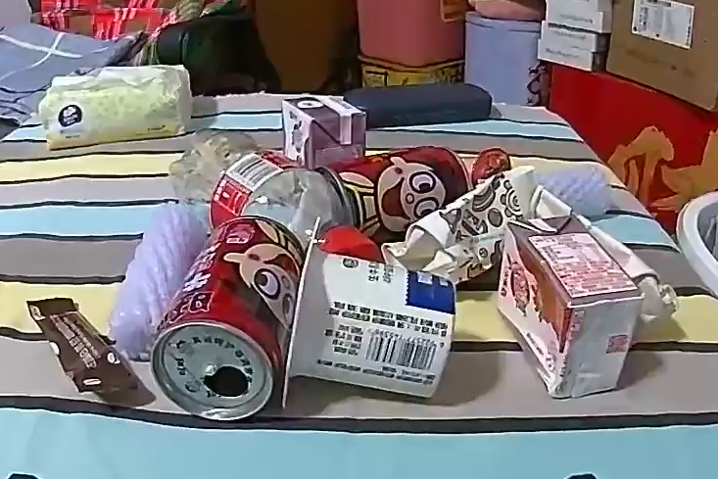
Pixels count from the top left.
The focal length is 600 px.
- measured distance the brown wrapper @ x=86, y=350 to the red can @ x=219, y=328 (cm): 8.3
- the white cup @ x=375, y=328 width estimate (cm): 5.7
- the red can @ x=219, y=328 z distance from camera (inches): 8.3
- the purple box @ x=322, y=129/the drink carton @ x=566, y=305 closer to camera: drink carton
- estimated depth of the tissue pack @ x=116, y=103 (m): 0.493
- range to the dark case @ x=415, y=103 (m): 0.526
